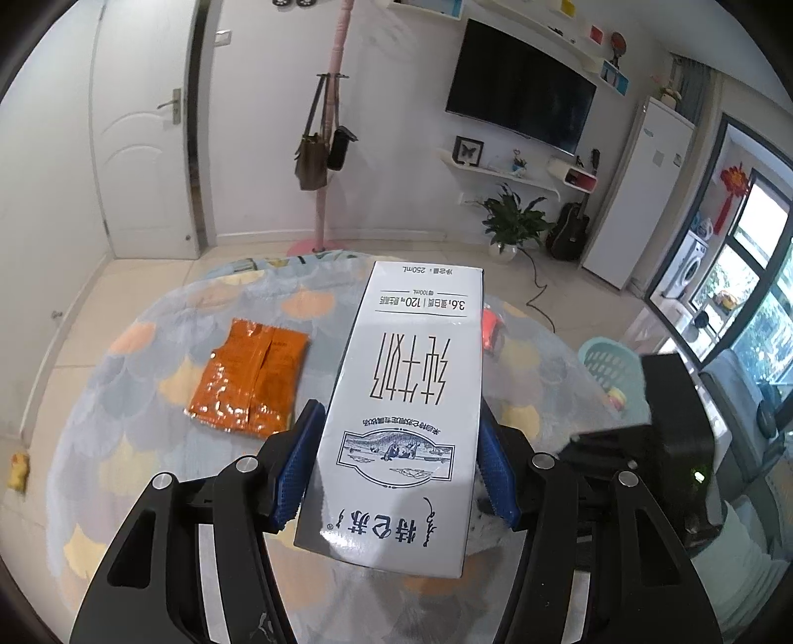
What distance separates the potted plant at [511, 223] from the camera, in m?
~1.640 meters
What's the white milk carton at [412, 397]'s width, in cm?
~5.2 centimeters
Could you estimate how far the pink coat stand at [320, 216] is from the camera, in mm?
~1447 millimeters
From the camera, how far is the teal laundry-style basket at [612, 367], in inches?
~19.9 inches
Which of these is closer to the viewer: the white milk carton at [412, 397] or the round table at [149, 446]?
the white milk carton
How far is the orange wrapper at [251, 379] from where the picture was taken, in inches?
~8.4 inches
